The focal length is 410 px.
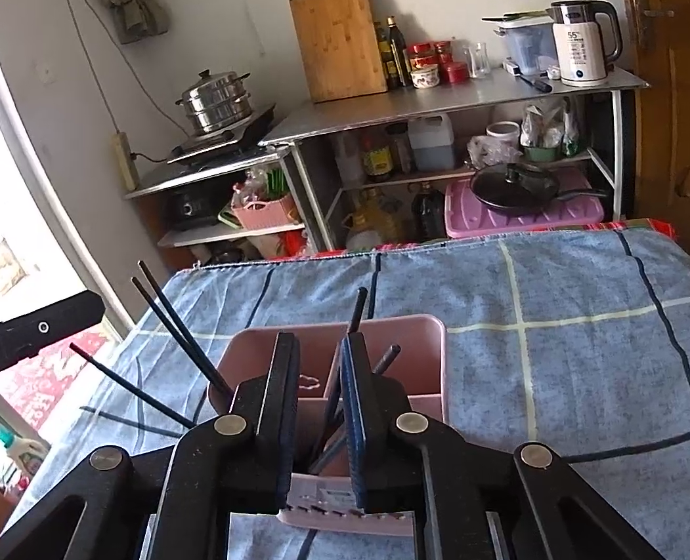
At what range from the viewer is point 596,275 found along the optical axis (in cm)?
40.1

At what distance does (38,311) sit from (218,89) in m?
1.35

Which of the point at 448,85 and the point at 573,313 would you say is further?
the point at 448,85

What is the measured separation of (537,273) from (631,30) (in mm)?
1032

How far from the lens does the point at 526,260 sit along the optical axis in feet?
1.50

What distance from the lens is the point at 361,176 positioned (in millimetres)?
1541

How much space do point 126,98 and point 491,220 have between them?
4.870ft

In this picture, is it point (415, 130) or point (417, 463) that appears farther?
point (415, 130)

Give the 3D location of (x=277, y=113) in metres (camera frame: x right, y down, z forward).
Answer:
(-0.275, -0.687, 1.553)

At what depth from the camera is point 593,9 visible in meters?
0.74

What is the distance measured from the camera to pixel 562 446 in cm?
27.3

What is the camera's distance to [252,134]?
51.46 inches

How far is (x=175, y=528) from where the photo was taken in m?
0.05

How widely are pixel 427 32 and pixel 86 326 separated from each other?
1504 mm

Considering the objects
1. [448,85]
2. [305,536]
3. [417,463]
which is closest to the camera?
[417,463]

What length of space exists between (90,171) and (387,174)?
3.757 ft

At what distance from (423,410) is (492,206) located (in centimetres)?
108.7

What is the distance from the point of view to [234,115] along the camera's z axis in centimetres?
133.0

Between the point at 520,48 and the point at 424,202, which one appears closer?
the point at 520,48

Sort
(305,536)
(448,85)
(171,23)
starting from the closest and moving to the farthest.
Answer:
(305,536) < (448,85) < (171,23)

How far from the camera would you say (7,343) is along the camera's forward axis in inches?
4.61

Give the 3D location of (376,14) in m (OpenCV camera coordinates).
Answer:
(0.134, -0.978, 1.267)

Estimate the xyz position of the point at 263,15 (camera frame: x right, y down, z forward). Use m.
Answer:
(-0.313, -1.052, 1.339)
